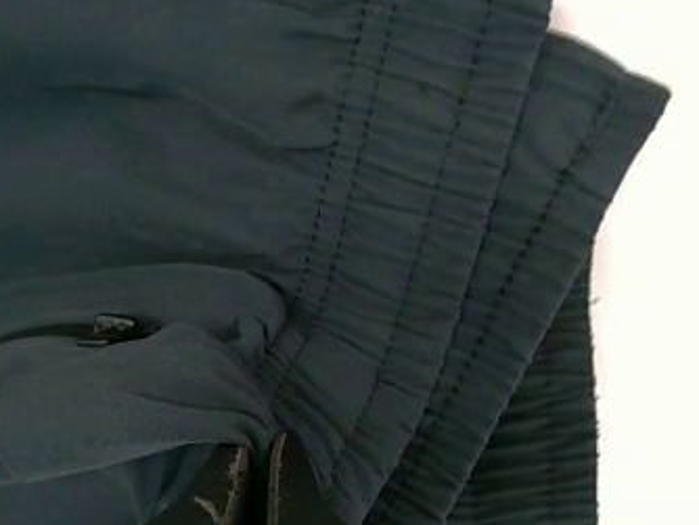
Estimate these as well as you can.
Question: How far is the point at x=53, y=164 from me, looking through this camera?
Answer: 0.184 meters

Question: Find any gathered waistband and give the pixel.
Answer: x=446, y=162

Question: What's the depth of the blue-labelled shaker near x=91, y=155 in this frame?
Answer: Blue-labelled shaker not found

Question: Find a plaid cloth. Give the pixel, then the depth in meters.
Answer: Not in this picture

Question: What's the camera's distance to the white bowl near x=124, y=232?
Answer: Not visible

